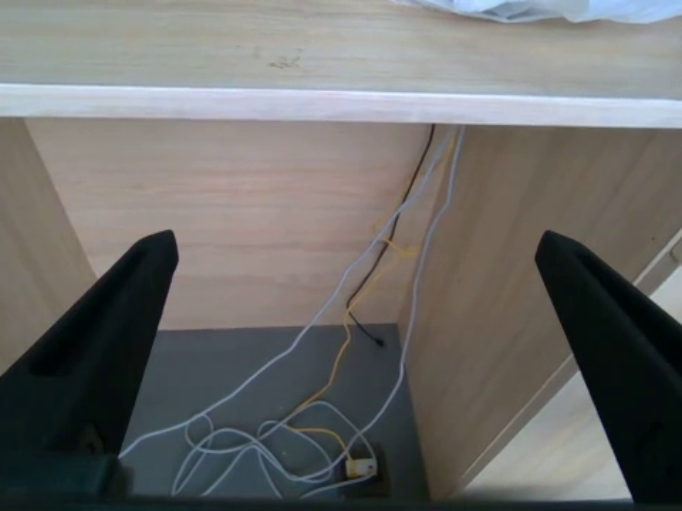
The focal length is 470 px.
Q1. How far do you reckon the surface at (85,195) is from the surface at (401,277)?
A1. 67.9 cm.

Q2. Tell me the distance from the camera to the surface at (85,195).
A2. 84.0 cm.

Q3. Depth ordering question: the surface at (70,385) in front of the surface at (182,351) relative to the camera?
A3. Yes.

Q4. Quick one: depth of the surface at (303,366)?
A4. 115.3 cm.

